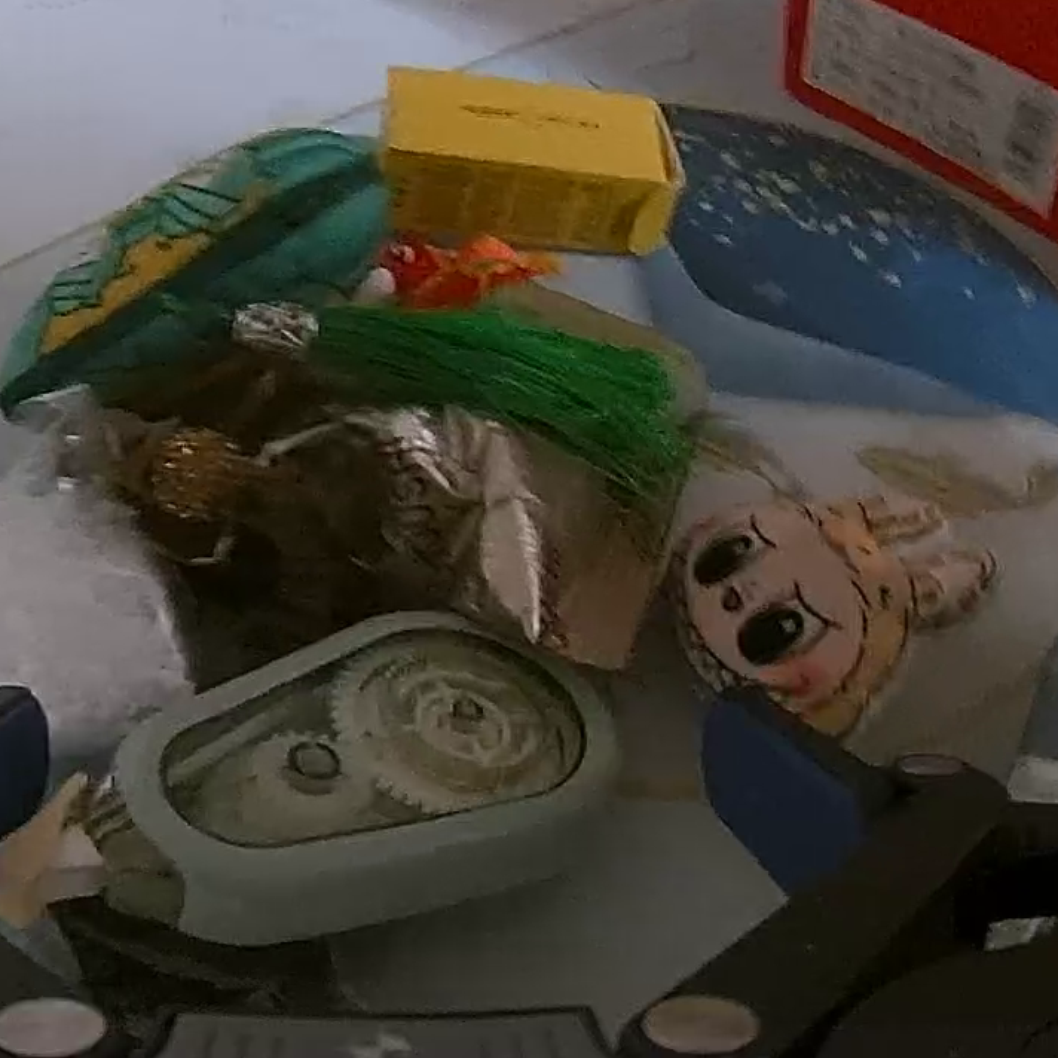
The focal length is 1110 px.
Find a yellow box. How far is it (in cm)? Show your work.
Pixel: (520, 158)
Opposite edges: (523, 251), (536, 83)
Size in the image = √((536 - 523)² + (251 - 83)²) = 169 px
Actual size ≈ 4.4 cm
Distance from the camera = focal length × actual size / size in the image = 1110 × 4.4 / 169 = 28.9 cm
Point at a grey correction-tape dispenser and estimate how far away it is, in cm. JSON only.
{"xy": [388, 766], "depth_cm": 14.7}
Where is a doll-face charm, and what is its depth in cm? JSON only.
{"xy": [806, 596], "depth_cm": 17.1}
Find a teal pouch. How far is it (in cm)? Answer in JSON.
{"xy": [210, 231], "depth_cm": 18.8}
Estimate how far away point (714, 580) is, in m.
0.18
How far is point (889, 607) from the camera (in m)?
0.17
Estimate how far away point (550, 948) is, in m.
0.16
